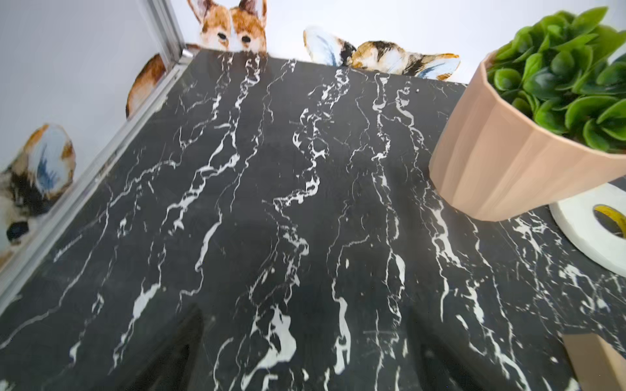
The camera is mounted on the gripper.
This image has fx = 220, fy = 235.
Question: Next: depth of the spot at pixel (111, 111) minus depth of the spot at pixel (403, 264). (Unit: centimeters) Format: JSON
Answer: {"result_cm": 10.7}

Question: Can you tell if the spot at pixel (508, 177) is more than 8 cm away from the camera? Format: JSON
Answer: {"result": true}

Question: If I'm looking through this camera, how far away is the spot at pixel (89, 284), in centimeters? Format: JSON
Answer: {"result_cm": 19.7}

Question: please estimate depth for the spot at pixel (54, 314)
(Unit: centimeters) Format: JSON
Answer: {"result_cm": 18.4}

Question: I'd like the distance from the camera to the spot at pixel (279, 348). (Unit: centimeters) Format: JSON
Answer: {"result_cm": 18.2}

Question: What depth would a depth sensor at the camera report for the spot at pixel (130, 324), in centimeters? Format: JSON
Answer: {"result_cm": 18.4}

